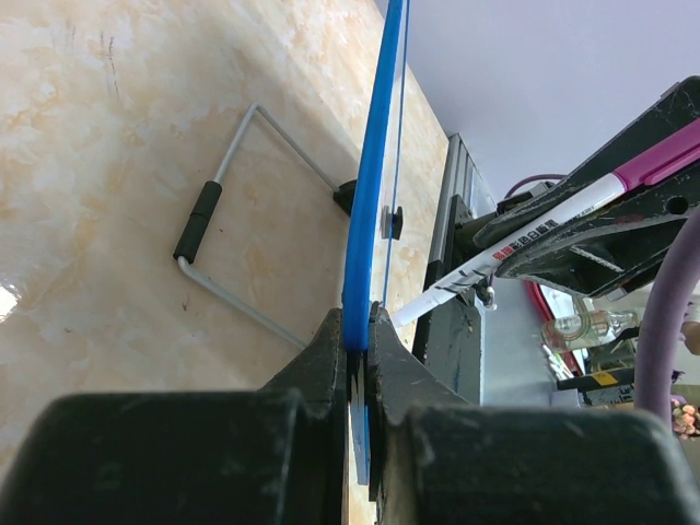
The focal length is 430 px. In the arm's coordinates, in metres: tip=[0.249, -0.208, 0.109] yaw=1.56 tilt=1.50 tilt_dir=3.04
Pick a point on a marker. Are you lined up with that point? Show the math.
Marker: at (676, 152)
Where the gripper would land if it went straight down: (190, 377)
Error right in the image ≈ 0.070 m
Error up in the image ≈ 0.069 m
Image right, in the arm's axes = (cos(yaw), sin(yaw)) = (cos(1.56), sin(1.56)) = (0.011, 1.000)
Image up, in the arm's axes = (-sin(yaw), cos(yaw)) = (-1.000, 0.011)
Move = error right · image right + error up · image up = 0.070 · (0.011, 1.000) + 0.069 · (-1.000, 0.011) = (-0.068, 0.071) m
Goal = tip + move = (0.249, -0.208) + (-0.068, 0.071) = (0.181, -0.137) m
Distance to move = √((-0.068)² + 0.071²) = 0.098 m
Lined up (within 0.02 m)? 0.098 ≥ 0.02, so no
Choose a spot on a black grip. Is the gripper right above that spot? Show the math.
Black grip: at (193, 234)
Where the gripper would land if it went straight down: (190, 377)
Error right in the image ≈ -0.021 m
Error up in the image ≈ 0.071 m
Image right, in the arm's axes = (cos(yaw), sin(yaw)) = (cos(1.56), sin(1.56)) = (0.011, 1.000)
Image up, in the arm's axes = (-sin(yaw), cos(yaw)) = (-1.000, 0.011)
Move = error right · image right + error up · image up = -0.021 · (0.011, 1.000) + 0.071 · (-1.000, 0.011) = (-0.071, -0.020) m
Goal = tip + move = (0.249, -0.208) + (-0.071, -0.020) = (0.178, -0.228) m
Distance to move = √((-0.071)² + (-0.020)²) = 0.074 m
Lined up (within 0.02 m)? 0.074 ≥ 0.02, so no
